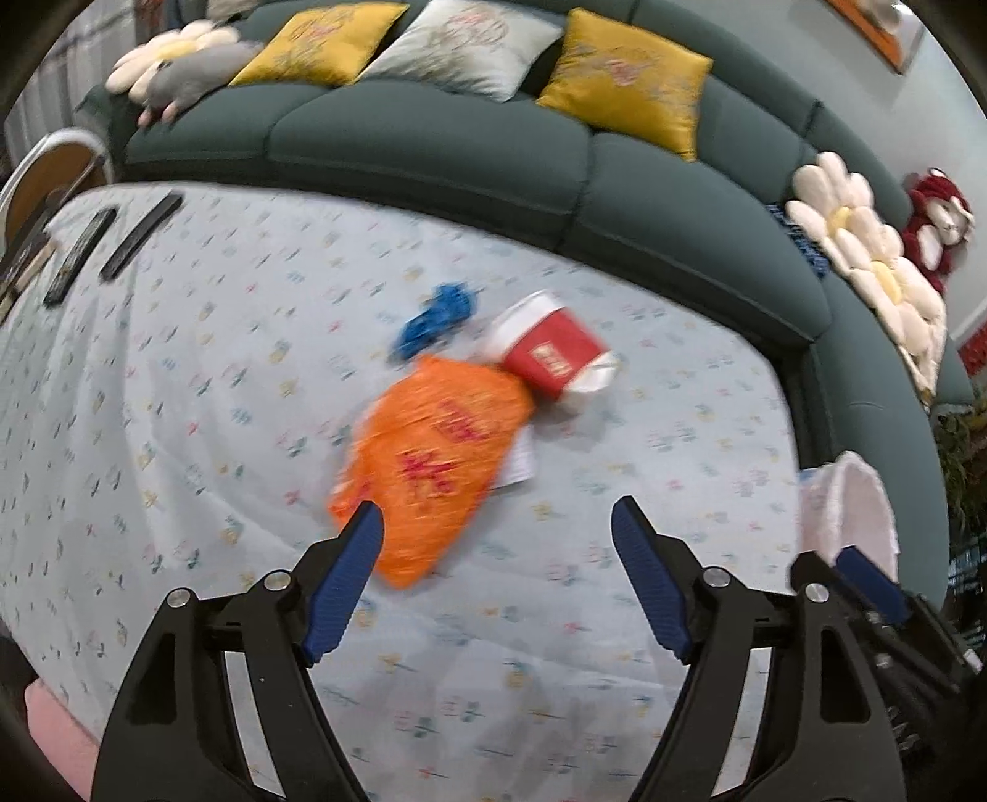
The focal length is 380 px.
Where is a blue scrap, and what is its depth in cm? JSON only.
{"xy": [450, 307], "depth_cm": 29.2}
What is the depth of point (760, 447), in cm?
31.3
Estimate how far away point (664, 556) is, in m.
0.08
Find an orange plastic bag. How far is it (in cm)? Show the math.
Position in the image: (430, 449)
Edges: (361, 427), (483, 498)
Apparent size = sqrt((483 - 361)^2 + (498 - 427)^2) = 141 px
Physical size: about 8.3 cm
Depth = focal length * physical size / apparent size = 380 * 8.3 / 141 = 22.4 cm
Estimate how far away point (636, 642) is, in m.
0.21
